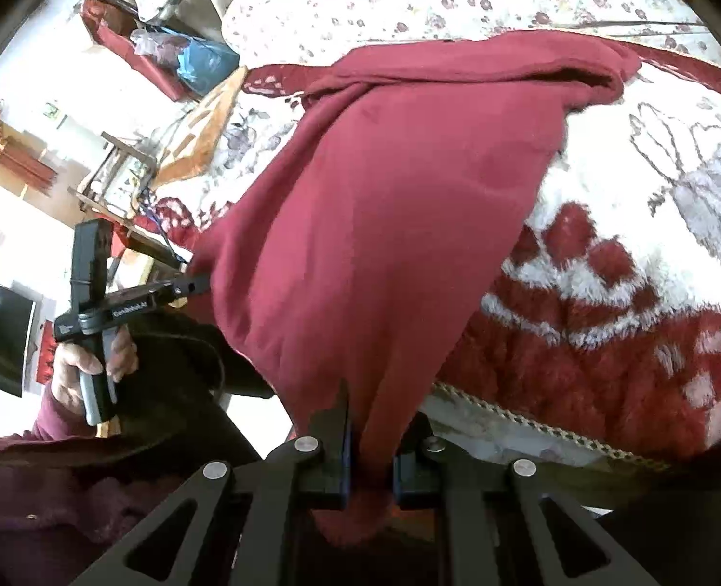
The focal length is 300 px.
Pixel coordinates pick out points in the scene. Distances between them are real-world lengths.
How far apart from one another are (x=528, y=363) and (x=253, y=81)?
76.7 centimetres

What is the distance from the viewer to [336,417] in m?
0.09

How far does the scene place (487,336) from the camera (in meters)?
0.14

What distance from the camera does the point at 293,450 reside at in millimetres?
74

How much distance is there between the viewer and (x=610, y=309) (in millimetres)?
103

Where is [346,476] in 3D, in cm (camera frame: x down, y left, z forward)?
(4.9, 0.4, 6.8)

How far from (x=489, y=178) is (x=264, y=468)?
0.16 metres

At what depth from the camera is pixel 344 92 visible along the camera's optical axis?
11.53 inches

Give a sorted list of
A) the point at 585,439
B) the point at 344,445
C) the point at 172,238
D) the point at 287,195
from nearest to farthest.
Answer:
the point at 344,445
the point at 585,439
the point at 287,195
the point at 172,238

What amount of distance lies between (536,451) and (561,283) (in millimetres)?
100

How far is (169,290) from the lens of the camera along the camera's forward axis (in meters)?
0.25

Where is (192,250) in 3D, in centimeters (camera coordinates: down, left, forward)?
(-8.4, 31.9, 49.3)

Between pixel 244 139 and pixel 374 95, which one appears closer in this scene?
pixel 374 95

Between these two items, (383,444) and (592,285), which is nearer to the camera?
(383,444)

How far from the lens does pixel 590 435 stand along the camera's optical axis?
105 millimetres

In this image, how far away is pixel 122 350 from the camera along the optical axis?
236 millimetres

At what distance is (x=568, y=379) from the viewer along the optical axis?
0.11m

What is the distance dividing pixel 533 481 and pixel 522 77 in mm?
262

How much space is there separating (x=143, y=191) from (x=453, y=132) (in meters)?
0.69

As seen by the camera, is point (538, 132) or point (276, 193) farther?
point (276, 193)

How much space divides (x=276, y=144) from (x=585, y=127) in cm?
37.5

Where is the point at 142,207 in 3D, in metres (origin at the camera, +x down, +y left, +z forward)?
(-0.206, 0.503, 0.528)

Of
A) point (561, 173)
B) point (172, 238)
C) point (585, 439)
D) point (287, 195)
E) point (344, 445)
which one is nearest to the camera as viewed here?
point (344, 445)
